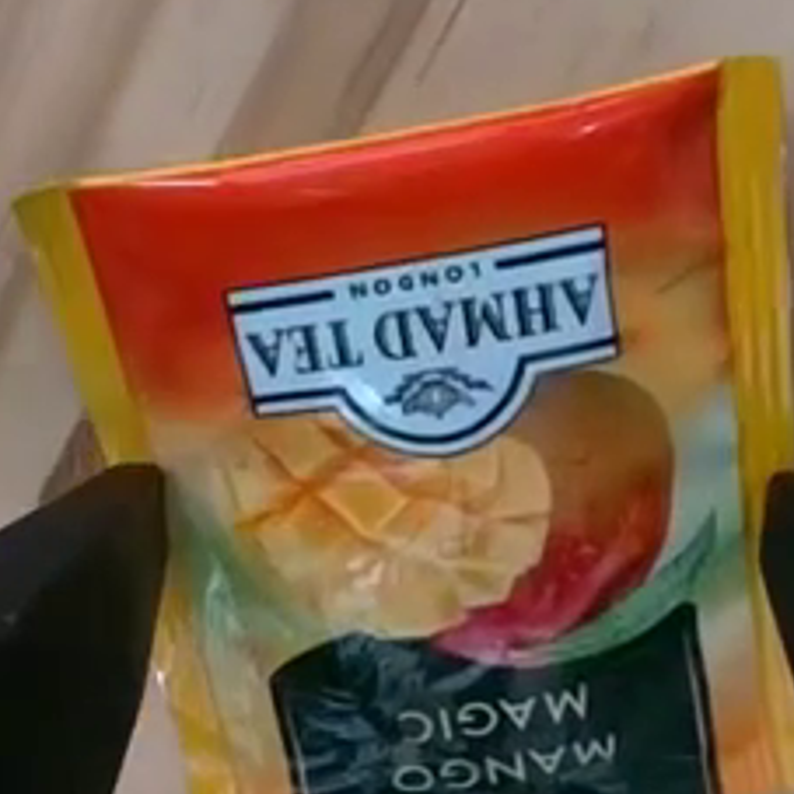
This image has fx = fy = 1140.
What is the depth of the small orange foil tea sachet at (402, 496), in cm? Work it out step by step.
Physical span: about 5.5 cm
Opposite edges: (171, 540), (793, 424)
Span in pixels = sqrt((793 - 171)^2 + (540 - 424)^2) = 633 px
Depth = focal length * physical span / span in pixels = 1140 * 5.5 / 633 = 9.9 cm
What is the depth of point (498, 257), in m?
0.092
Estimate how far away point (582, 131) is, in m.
0.089
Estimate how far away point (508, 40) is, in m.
0.088
